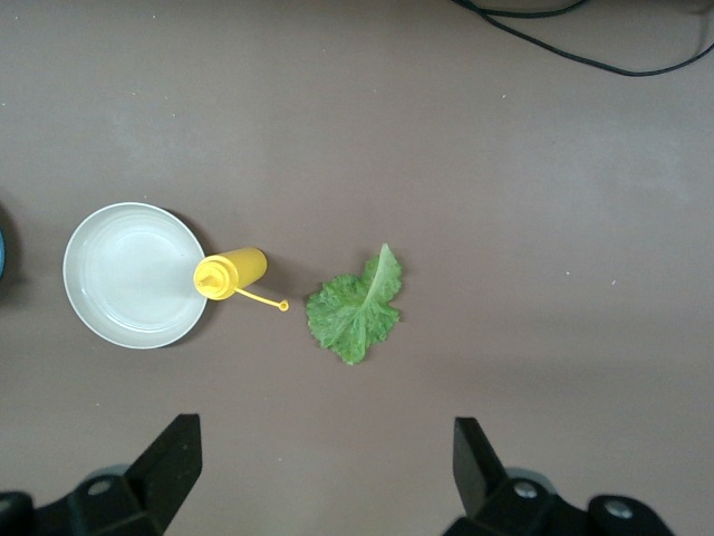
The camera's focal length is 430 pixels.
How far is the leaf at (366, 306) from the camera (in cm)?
59.2
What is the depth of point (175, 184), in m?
0.58
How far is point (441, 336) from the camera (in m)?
0.60
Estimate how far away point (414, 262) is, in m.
0.59
